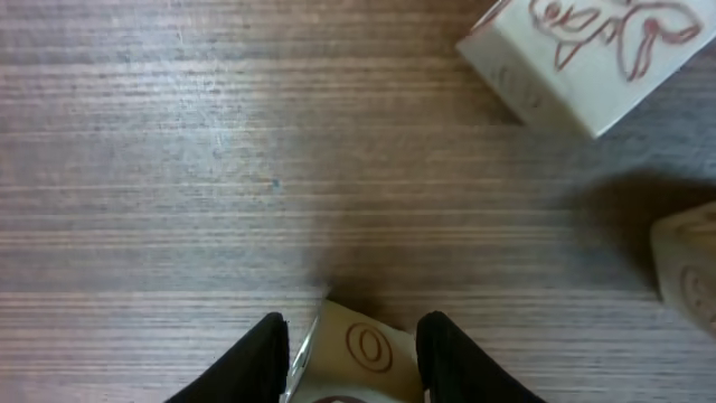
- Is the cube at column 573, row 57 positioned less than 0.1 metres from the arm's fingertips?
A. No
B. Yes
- B
